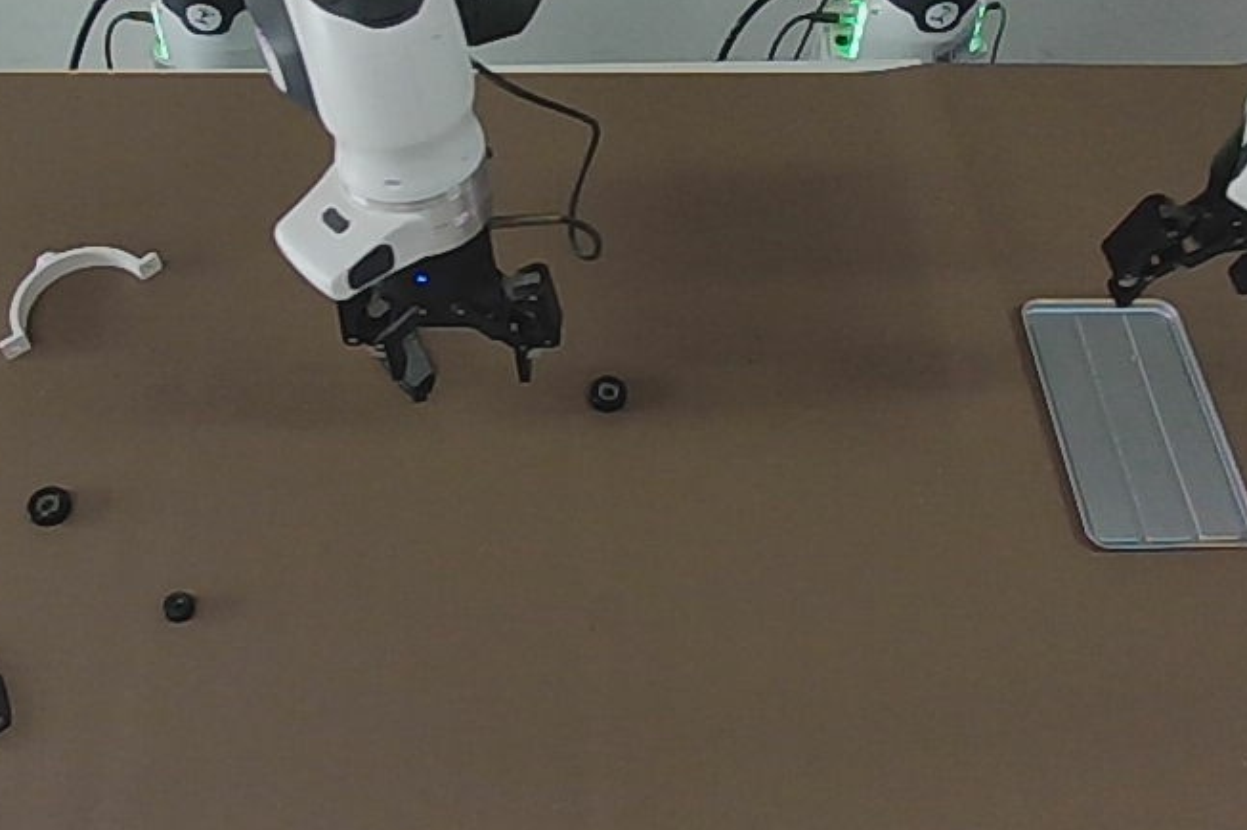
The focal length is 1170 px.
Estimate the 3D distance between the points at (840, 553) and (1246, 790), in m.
0.318
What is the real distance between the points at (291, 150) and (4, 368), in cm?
33.4
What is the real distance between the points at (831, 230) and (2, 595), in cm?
77.4
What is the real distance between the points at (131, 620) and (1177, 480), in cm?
84.0
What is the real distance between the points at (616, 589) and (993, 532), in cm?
30.8
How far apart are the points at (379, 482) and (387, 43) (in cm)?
46.5
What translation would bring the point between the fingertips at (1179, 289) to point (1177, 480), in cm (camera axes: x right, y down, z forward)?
7.8, 15.7, 15.8
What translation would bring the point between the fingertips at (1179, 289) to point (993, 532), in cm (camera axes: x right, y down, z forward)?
-8.2, 19.5, 13.2
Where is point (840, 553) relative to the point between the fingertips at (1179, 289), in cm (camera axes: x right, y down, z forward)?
-20.8, 20.9, 11.9
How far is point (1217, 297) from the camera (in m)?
1.081
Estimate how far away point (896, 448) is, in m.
0.986
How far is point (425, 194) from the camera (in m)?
0.666
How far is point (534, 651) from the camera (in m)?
0.877
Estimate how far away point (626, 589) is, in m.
0.906
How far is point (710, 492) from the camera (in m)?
0.960
